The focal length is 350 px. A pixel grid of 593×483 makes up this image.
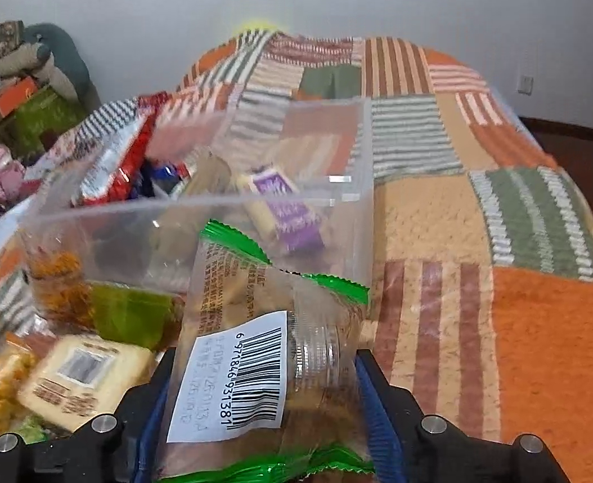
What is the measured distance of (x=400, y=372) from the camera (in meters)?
0.158

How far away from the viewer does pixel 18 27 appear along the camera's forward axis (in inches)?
44.26

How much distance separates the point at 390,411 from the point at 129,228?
168mm

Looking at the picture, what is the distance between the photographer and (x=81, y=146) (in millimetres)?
930

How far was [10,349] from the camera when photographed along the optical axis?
14.5 centimetres

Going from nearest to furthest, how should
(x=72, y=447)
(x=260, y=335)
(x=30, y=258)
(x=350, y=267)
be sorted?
(x=72, y=447) < (x=260, y=335) < (x=350, y=267) < (x=30, y=258)

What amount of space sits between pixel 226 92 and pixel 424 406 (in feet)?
1.757

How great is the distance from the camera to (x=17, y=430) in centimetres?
12.1

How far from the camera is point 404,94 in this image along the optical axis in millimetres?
509

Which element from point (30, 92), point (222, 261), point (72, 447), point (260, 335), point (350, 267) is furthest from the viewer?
point (30, 92)

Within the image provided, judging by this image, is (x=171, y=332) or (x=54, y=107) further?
(x=54, y=107)

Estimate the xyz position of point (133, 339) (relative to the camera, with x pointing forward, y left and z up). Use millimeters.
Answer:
(182, 95, -56)

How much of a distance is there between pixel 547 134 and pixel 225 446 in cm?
202.2

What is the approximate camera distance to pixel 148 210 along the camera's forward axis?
17.2 centimetres

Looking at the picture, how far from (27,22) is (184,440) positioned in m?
2.130

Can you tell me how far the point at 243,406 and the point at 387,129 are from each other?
0.441 m

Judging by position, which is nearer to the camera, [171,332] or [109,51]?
[171,332]

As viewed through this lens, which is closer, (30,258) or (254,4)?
(30,258)

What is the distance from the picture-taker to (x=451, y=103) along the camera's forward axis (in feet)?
1.521

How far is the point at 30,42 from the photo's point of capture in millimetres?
1132

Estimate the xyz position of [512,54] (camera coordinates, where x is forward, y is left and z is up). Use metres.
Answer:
(1.223, -1.022, 0.887)

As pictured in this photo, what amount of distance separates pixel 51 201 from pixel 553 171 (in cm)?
43.4

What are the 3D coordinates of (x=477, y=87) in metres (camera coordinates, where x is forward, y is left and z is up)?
(0.486, -0.306, 0.261)
